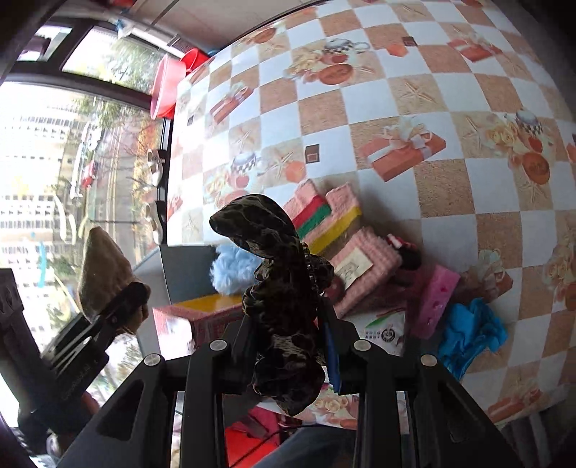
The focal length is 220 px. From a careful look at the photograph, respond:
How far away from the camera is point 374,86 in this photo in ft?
0.703

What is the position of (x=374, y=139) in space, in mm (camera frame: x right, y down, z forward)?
(97, -124, 223)

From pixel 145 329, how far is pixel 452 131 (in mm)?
589

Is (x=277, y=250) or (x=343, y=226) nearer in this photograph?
(x=277, y=250)

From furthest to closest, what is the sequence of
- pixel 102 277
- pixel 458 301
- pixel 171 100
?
pixel 171 100, pixel 458 301, pixel 102 277

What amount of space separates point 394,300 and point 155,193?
132.3 cm

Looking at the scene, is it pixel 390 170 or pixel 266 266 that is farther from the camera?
pixel 390 170

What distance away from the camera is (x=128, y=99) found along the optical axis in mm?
819

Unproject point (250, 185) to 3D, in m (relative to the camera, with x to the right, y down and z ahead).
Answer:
(-0.058, -0.087, 0.309)

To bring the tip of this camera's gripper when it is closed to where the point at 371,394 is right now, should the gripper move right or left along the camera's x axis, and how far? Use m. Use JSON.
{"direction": "right", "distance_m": 0.023}

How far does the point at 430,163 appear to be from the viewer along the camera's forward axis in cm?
19.4

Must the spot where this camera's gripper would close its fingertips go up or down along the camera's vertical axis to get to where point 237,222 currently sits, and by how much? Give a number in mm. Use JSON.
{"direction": "up", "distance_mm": 47}

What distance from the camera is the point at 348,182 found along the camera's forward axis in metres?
0.242

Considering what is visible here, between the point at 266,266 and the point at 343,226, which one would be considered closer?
the point at 266,266

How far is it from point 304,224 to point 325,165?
8.5cm

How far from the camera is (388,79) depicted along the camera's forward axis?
204 mm

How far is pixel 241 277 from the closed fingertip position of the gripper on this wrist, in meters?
0.124

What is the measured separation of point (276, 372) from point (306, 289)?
1.61 inches

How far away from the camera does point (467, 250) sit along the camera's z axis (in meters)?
0.177

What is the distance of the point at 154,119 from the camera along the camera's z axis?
1.074m

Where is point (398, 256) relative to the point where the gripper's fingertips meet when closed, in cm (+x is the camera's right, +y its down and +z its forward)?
(8.4, -2.8, 3.2)

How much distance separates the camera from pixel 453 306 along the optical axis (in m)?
0.161

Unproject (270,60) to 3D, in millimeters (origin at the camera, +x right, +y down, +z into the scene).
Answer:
(-34, -322, 284)

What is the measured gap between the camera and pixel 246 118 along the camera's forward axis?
0.311 metres

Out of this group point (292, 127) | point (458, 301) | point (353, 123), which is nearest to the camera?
point (458, 301)

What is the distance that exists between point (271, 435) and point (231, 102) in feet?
3.240

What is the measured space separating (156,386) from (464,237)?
0.264 meters
